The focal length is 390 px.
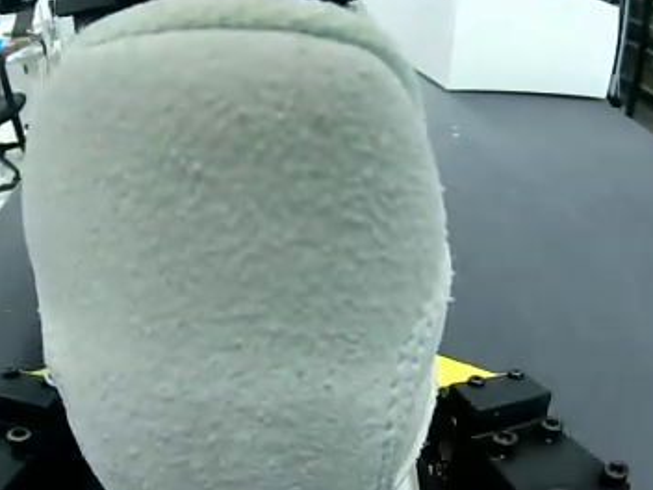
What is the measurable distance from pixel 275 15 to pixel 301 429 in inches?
2.16

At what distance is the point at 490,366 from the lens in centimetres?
13.7

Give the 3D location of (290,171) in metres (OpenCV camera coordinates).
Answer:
(-0.004, -0.009, 0.045)

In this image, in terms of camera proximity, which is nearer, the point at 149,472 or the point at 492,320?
the point at 149,472

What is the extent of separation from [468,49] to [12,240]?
0.45 meters

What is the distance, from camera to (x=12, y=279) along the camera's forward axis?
156 mm

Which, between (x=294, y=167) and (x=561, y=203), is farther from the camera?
(x=561, y=203)

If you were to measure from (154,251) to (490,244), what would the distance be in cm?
18.4

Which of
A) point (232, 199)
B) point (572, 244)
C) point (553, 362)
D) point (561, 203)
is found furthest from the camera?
point (561, 203)

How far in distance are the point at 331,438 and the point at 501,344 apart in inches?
4.64

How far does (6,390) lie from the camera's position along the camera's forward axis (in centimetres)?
5.8

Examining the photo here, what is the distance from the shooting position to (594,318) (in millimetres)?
153

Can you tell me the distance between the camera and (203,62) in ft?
0.13

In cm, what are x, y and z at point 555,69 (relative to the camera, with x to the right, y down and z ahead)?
(30.4, -21.3, 40.6)

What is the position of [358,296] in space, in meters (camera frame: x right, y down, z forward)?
(0.004, 0.007, 0.050)

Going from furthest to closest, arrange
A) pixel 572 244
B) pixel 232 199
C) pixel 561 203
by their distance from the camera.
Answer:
pixel 561 203 → pixel 572 244 → pixel 232 199

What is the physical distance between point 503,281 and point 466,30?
308 millimetres

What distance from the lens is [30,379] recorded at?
66 millimetres

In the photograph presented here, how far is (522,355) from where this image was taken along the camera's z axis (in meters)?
0.14

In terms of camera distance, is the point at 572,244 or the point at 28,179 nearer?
the point at 28,179

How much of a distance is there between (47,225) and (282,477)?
0.165 feet

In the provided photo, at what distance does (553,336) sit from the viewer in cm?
14.7

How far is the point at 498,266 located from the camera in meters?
0.18
